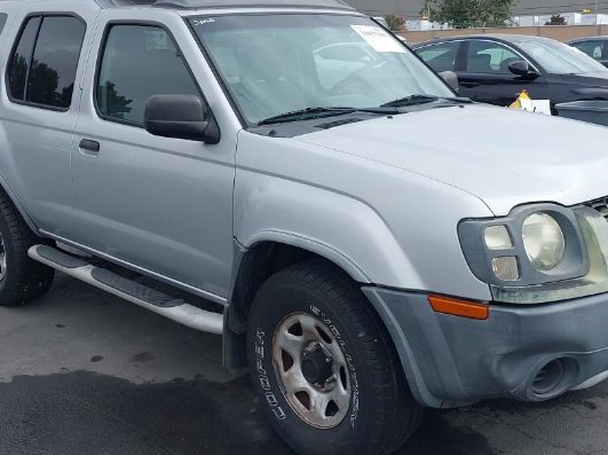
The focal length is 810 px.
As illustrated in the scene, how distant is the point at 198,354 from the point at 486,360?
2.30m

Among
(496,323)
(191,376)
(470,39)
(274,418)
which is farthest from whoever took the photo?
(470,39)

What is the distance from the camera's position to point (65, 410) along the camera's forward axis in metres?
4.06

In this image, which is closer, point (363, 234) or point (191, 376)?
point (363, 234)

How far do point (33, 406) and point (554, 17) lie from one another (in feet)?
198

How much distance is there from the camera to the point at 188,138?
3.62 m

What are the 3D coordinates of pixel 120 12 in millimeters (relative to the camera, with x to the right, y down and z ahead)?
(-983, -1157, 4359)

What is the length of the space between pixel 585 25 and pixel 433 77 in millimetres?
45307

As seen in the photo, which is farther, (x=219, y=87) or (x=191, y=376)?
(x=191, y=376)

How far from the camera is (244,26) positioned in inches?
161

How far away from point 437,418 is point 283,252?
1.13 m

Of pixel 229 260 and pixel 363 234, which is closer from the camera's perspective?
pixel 363 234

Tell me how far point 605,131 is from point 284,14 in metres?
1.76

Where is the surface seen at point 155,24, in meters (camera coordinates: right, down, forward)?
(-0.75, -1.02, 4.10)

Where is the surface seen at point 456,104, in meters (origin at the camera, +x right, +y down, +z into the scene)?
(0.82, -0.66, 4.31)

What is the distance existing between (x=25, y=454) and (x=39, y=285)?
6.67 ft

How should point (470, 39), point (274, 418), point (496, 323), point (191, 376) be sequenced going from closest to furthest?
1. point (496, 323)
2. point (274, 418)
3. point (191, 376)
4. point (470, 39)

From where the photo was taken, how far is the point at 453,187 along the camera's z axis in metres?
2.89

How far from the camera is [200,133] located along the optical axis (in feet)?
11.8

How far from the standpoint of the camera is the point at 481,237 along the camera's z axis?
2768 mm

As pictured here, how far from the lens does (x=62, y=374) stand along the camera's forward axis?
177 inches

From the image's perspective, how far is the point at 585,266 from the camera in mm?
2902

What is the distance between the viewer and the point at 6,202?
5300mm
